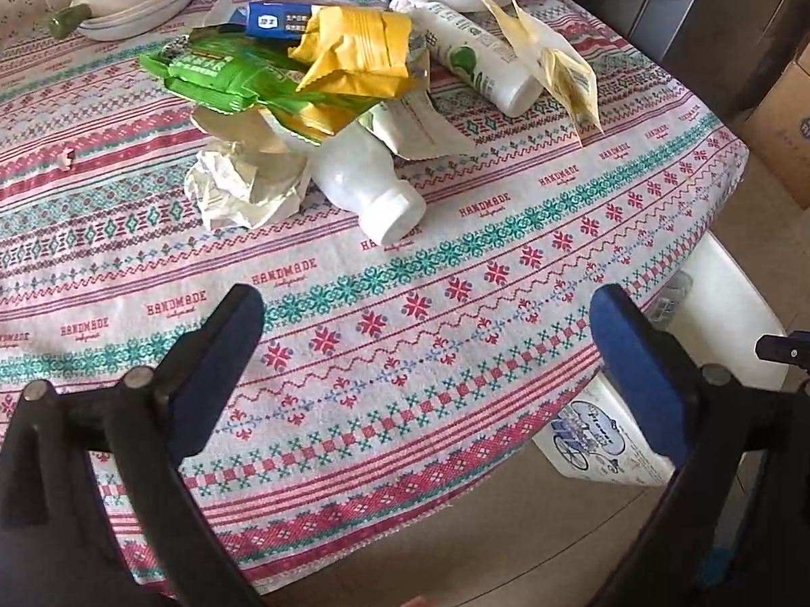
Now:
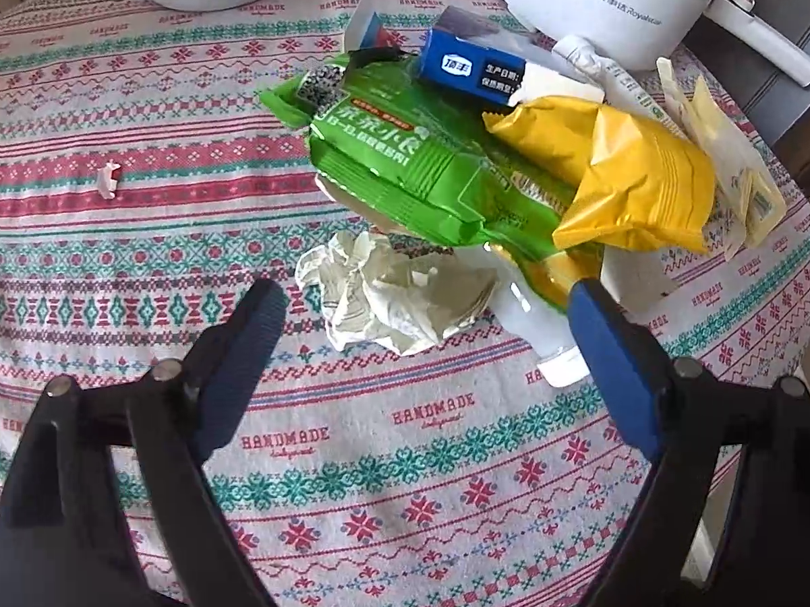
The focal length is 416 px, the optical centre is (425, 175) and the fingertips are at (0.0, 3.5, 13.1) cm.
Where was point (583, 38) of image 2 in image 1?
out of view
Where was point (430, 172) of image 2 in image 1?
[229, 77]
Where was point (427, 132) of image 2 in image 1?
[232, 58]
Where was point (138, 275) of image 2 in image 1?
[85, 213]
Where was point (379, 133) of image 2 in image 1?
[203, 64]
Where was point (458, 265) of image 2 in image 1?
[275, 148]
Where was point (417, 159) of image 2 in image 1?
[222, 72]
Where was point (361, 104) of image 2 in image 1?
[196, 52]
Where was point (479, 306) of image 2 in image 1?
[298, 178]
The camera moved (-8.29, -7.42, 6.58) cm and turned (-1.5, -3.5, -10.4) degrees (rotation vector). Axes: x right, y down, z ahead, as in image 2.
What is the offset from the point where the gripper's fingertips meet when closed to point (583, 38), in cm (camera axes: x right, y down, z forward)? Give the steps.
Match in image 1: out of view, so can't triangulate
Depth by eye: about 30.8 cm
Right of the camera: about 12.8 cm
Down from the camera: about -11.1 cm
From the fingertips = (right, down, depth) - fingertips = (12.8, -11.1, 30.8) - (0.0, 3.5, 13.1) = (12.8, -14.6, 17.7) cm
Is that point where the fingertips would close? no
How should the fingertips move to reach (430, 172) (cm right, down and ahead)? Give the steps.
Match in image 1: (229, 77)
Lens distortion: too large to triangulate
Depth by eye: about 13.9 cm
Right of the camera = (x - centre x) * depth / focal length = (430 - 425) * 13.9 / 416 = 0.2 cm
Down from the camera = (y - centre y) * depth / focal length = (172 - 175) * 13.9 / 416 = -0.1 cm
From the fingertips = (right, down, depth) - fingertips = (0.2, -0.1, 13.9) - (0.0, 3.5, 13.1) = (0.2, -3.6, 0.8) cm
Is that point where the fingertips would close? no
